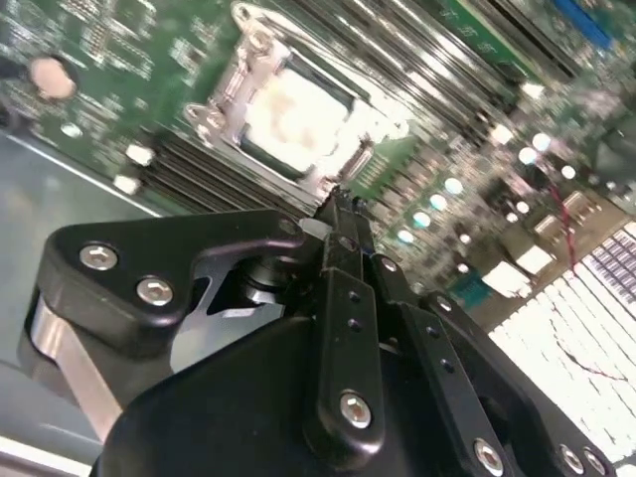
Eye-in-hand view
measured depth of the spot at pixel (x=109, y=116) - 210 mm.
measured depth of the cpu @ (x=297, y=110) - 199 mm.
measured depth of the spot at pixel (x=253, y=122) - 203 mm.
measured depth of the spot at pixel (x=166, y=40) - 190 mm.
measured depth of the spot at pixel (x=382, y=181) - 226 mm.
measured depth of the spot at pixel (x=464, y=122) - 205 mm.
